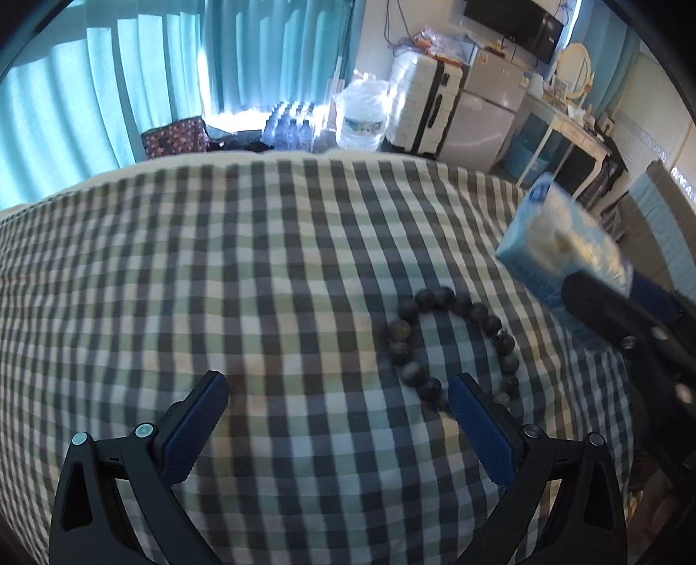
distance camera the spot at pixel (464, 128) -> Roughly 45.0 inches.
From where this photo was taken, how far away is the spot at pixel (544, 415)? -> Roughly 4.6 inches.
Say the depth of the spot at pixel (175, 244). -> Roughly 5.4 inches.
